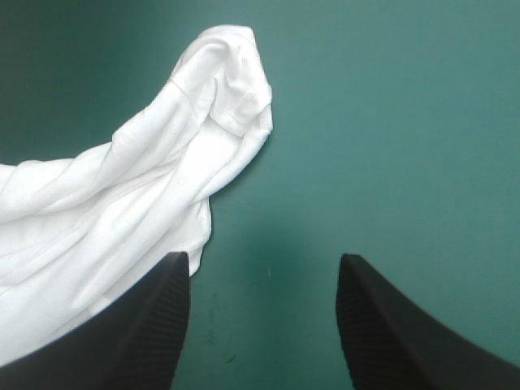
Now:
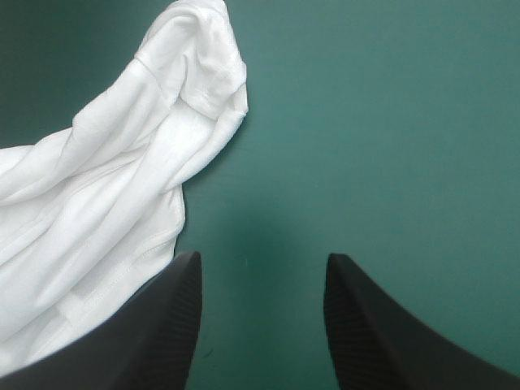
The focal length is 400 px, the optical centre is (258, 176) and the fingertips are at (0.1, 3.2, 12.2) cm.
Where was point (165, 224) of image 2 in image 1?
[192, 234]
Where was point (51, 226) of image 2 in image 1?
[87, 233]
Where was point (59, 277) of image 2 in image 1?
[94, 281]
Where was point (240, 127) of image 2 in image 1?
[265, 143]
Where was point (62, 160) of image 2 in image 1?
[101, 172]
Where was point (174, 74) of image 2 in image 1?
[204, 95]
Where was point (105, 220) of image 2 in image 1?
[137, 229]
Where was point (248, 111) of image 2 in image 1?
[272, 129]
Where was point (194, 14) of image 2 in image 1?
[225, 41]
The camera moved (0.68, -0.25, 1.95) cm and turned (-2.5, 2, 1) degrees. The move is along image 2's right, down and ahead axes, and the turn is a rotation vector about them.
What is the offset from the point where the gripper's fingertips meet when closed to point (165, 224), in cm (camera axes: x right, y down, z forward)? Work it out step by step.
In image 1: (192, 234)
Lens distortion: small
Corrected for the turn = (192, 234) rotated by (2.5, -2, -1) degrees = (179, 218)
Disparity in x = 179 - 165 = 14 px
Pixels from centre = 179 - 258 = -79 px
Depth = (focal length * move right - pixels from centre * move ahead) / disparity = (400 * 0.68 - (-79) * 1.95) / 14 = (272 - (-154.05)) / 14 = 426.05 / 14 = 30.4 cm
Right of the camera = (x - centre x) * depth / focal length = (165 - 258) * 30.4 / 400 = -7.1 cm
Down from the camera = (y - centre y) * depth / focal length = (224 - 176) * 30.4 / 400 = 3.6 cm
Offset = (right, down, depth) - fingertips = (-7.1, 3.6, 30.4) - (0.1, 3.2, 12.2) = (-7.2, 0.4, 18.2) cm
Between the fingers? no
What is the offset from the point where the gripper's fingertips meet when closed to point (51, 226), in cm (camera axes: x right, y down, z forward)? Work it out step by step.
In image 1: (87, 233)
Lens distortion: small
Corrected for the turn = (87, 233) rotated by (2.5, -2, -1) degrees = (72, 219)
Disparity in x = 72 - 51 = 21 px
Pixels from centre = 72 - 258 = -186 px
Depth = (focal length * move right - pixels from centre * move ahead) / disparity = (400 * 0.68 - (-186) * 1.95) / 21 = (272 - (-362.7)) / 21 = 634.7 / 21 = 30.2 cm
Right of the camera = (x - centre x) * depth / focal length = (51 - 258) * 30.2 / 400 = -15.6 cm
Down from the camera = (y - centre y) * depth / focal length = (226 - 176) * 30.2 / 400 = 3.8 cm
Offset = (right, down, depth) - fingertips = (-15.6, 3.8, 30.2) - (0.1, 3.2, 12.2) = (-15.7, 0.6, 18.0) cm
Between the fingers? no
